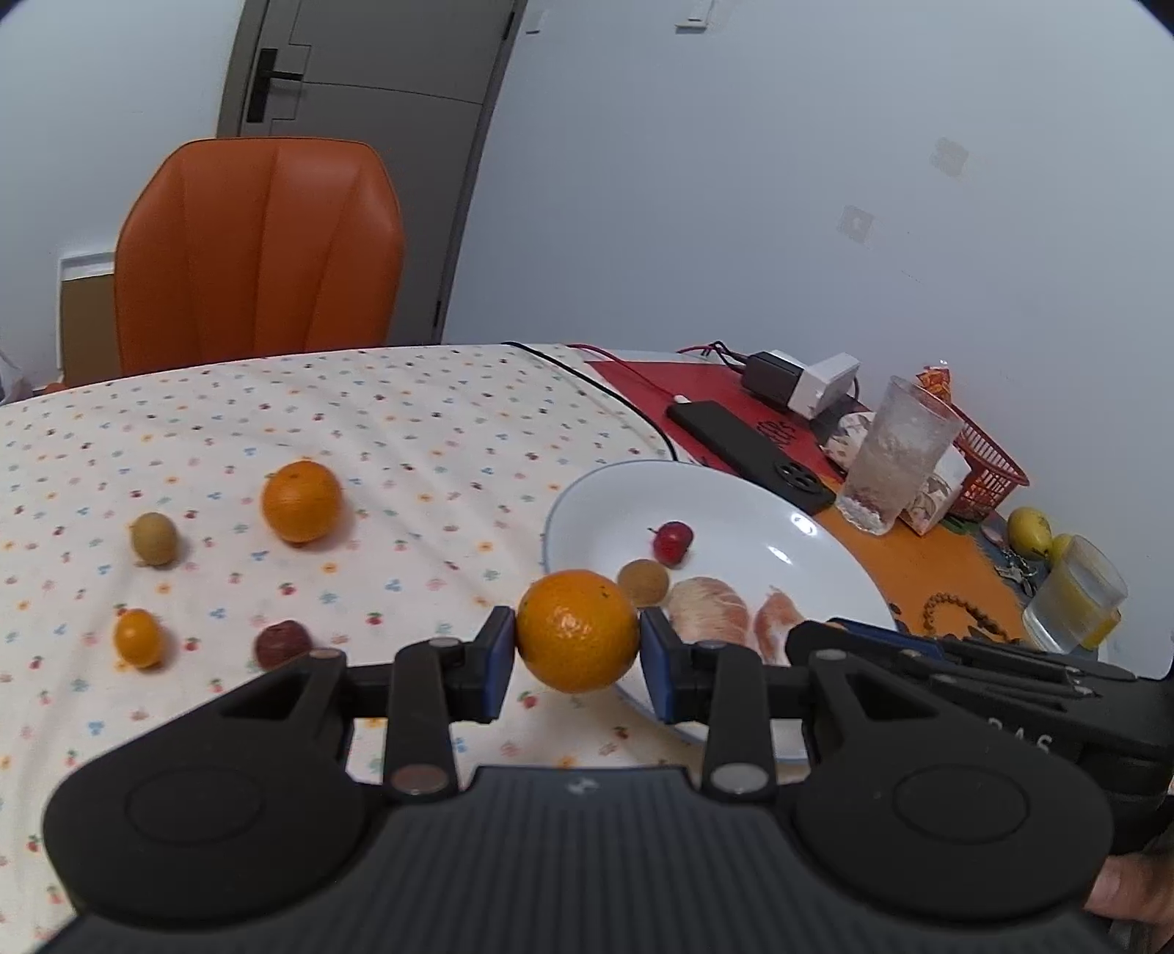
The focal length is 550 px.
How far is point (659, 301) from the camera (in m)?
1.120
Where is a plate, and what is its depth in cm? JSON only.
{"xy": [752, 541], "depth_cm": 34.5}
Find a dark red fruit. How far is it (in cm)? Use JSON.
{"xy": [279, 643], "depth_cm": 19.0}
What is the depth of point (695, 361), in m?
0.679
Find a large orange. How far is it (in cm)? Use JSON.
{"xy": [577, 621], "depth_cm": 14.0}
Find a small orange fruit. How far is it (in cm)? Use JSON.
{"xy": [136, 630], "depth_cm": 16.6}
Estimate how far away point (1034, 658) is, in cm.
14.8
